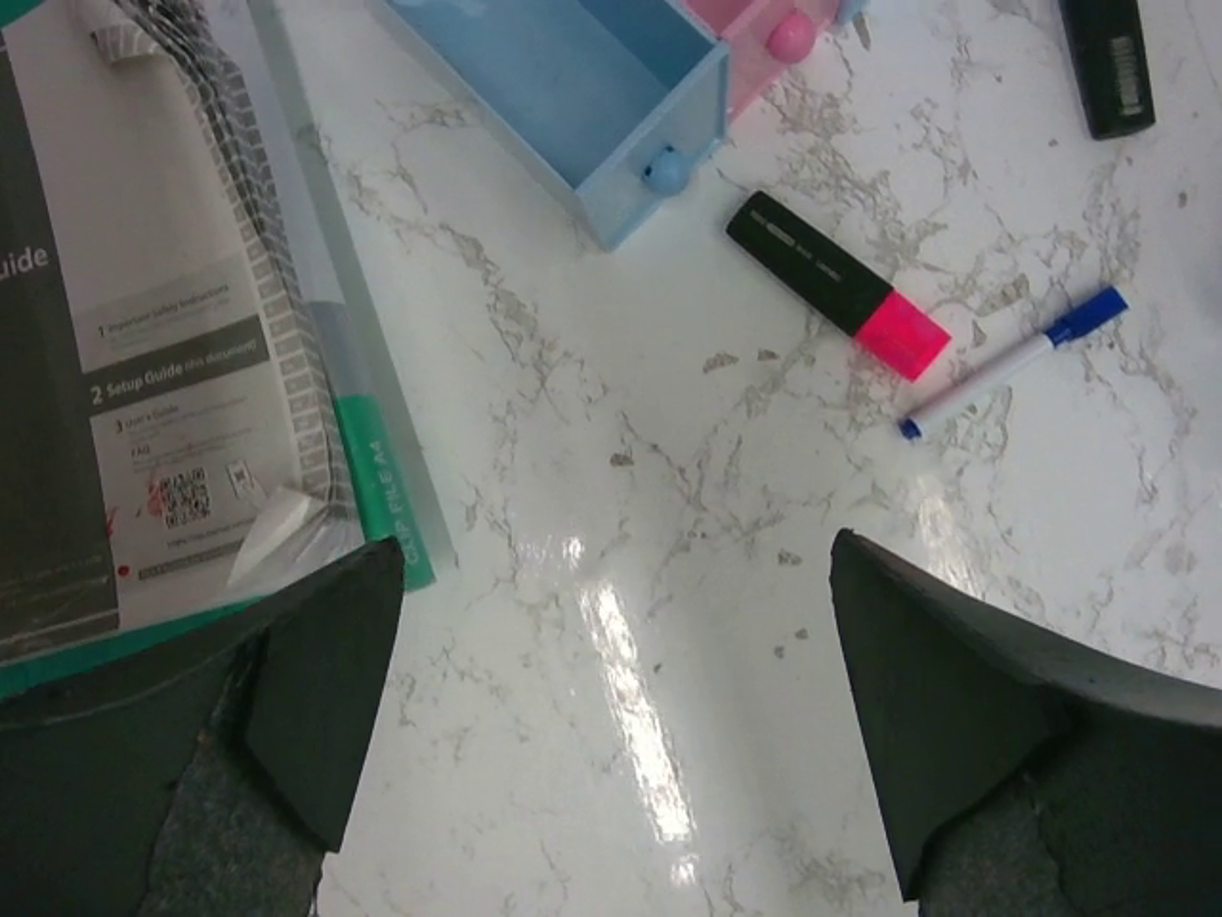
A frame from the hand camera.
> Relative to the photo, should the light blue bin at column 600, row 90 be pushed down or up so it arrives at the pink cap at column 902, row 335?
Down
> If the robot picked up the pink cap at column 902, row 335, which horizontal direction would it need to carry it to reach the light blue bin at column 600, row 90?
Left
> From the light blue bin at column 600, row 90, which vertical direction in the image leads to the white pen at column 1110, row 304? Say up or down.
Down
